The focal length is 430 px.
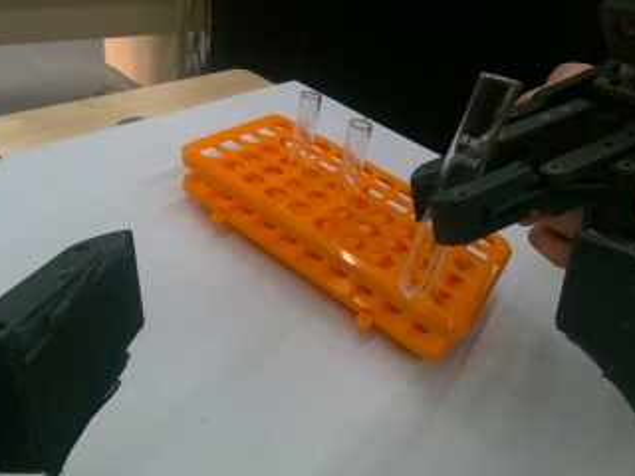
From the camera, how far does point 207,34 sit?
1439 millimetres

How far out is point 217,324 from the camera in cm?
27.3

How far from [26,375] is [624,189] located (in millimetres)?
186

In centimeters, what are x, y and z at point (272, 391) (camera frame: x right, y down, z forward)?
(-2.6, 8.9, 24.7)

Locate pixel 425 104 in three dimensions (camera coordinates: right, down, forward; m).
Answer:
(0.285, -0.354, 1.145)

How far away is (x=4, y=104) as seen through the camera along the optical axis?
1.627 metres

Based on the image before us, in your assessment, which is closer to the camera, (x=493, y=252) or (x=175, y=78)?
(x=493, y=252)

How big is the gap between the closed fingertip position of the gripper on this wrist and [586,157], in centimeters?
11.1

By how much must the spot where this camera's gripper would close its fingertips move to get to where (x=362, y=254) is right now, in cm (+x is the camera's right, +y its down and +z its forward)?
(2.3, 0.9, 16.9)

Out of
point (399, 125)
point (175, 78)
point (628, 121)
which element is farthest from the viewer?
point (175, 78)

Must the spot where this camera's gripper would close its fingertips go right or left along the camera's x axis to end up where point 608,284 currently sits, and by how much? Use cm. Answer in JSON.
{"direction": "right", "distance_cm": 4.9}

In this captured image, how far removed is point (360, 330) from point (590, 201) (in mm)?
170

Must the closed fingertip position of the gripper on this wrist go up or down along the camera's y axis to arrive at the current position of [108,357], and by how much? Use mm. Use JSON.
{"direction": "down", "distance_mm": 19}

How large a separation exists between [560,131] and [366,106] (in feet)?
3.712

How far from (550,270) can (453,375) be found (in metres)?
0.182

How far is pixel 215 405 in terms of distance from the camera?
23.2cm

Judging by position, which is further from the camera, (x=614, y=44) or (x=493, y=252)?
(x=493, y=252)

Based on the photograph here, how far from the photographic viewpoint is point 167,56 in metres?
1.774

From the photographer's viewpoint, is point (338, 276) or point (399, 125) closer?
point (338, 276)

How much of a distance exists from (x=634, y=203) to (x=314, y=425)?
0.599ft

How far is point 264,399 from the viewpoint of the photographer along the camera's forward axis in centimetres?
24.2

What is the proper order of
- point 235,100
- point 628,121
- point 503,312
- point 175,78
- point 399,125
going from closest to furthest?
1. point 628,121
2. point 503,312
3. point 235,100
4. point 399,125
5. point 175,78

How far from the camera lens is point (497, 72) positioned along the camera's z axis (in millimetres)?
1010

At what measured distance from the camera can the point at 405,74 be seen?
1.155 metres

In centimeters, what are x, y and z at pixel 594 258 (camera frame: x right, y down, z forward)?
(5.4, 0.4, 8.6)

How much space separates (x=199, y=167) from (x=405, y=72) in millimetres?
971

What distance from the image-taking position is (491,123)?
0.526ft
